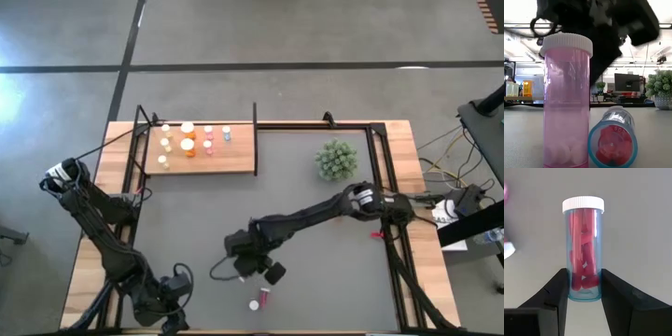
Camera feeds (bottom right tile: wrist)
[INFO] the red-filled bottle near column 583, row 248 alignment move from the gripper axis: left by 0.4 centimeters, up by 2.5 centimeters
